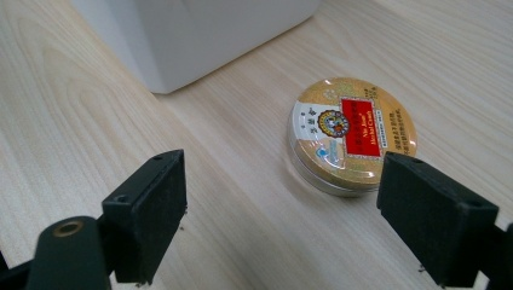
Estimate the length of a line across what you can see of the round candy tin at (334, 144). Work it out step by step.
True span ≈ 7.2 cm
Opposite edges: (301, 174), (389, 95)
Span in pixels = √((389 − 301)² + (174 − 95)²) = 118 px
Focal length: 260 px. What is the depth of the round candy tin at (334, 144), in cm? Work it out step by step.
Distance from the camera = focal length × true span ÷ span in pixels = 260 × 7.2 ÷ 118 = 15.9 cm
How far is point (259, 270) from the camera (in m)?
0.130
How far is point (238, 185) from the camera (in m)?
0.150
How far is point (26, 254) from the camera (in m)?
0.124
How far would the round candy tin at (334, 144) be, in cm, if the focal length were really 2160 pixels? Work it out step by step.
Distance from the camera = focal length × true span ÷ span in pixels = 2160 × 7.2 ÷ 118 = 131.8 cm
